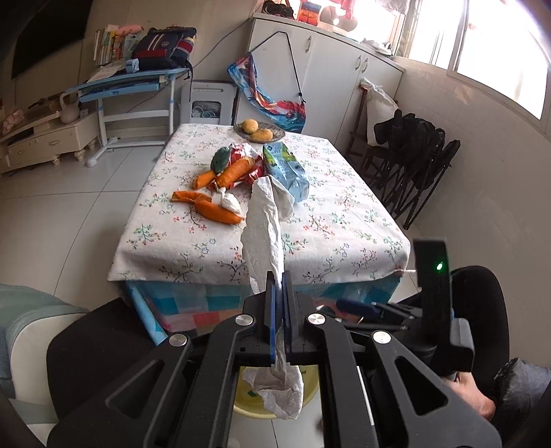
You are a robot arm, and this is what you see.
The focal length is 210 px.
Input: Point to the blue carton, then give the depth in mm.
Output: (286, 169), 378 mm
